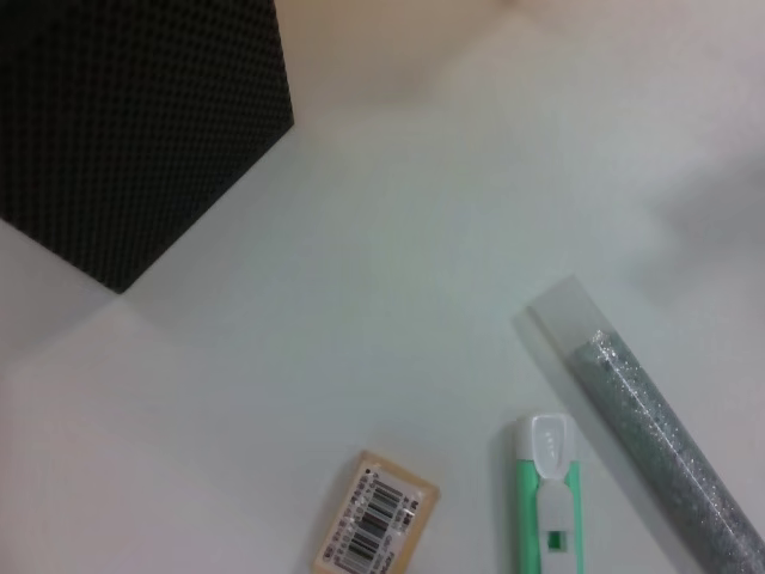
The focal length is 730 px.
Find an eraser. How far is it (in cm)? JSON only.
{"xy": [377, 526], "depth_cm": 18.3}
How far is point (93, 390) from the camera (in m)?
0.198
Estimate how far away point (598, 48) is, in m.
0.225
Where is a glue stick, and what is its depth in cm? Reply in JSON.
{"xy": [659, 420], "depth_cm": 19.3}
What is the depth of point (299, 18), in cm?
22.3
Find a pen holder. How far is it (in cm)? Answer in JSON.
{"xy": [133, 118], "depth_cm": 14.6}
